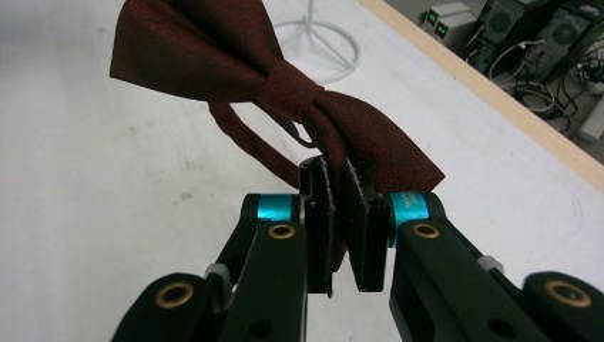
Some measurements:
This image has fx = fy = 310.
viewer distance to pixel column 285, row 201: 8.8 cm
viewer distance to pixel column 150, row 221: 24.3 cm
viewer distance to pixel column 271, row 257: 6.1 cm
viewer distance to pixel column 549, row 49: 132.0 cm
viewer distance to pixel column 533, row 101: 138.4 cm
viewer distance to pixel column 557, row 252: 25.2 cm
